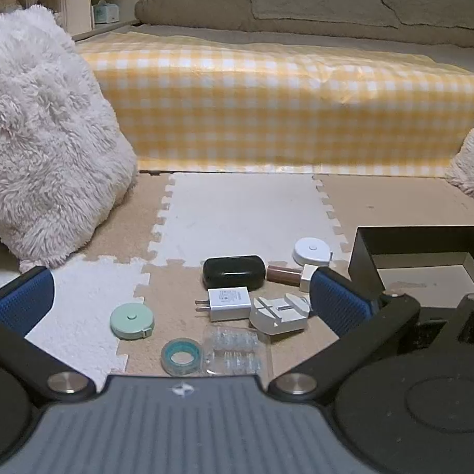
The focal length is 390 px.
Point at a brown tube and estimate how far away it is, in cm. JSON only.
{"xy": [283, 274], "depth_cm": 46.8}
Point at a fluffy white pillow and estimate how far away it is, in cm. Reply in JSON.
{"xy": [16, 133], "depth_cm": 46.3}
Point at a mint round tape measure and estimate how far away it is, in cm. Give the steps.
Pixel: (131, 320)
Opposite edges: (109, 325), (153, 317)
Span in pixels = sqrt((153 - 109)^2 + (325 - 317)^2) = 45 px
Real span: about 4.9 cm
Distance from the camera = focal length * real span / span in pixels = 390 * 4.9 / 45 = 42.5 cm
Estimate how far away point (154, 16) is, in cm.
165.5
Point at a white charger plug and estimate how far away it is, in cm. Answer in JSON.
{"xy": [227, 303], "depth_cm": 41.7}
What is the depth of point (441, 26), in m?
1.517
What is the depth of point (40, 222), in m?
0.495
